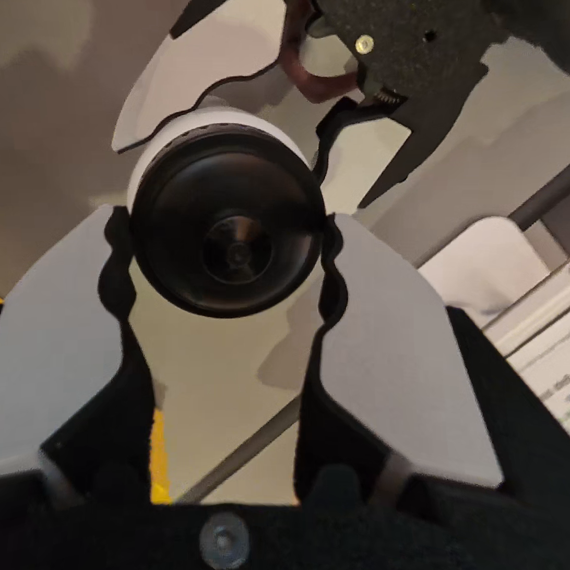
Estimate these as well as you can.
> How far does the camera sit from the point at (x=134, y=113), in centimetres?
16.1 centimetres.
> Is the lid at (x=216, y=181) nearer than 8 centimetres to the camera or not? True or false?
False.
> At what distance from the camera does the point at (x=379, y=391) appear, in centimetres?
7.6 centimetres.
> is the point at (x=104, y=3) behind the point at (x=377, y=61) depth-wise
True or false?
True.
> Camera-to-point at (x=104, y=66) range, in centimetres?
26.9 centimetres.
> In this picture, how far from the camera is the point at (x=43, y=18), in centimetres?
24.7 centimetres.
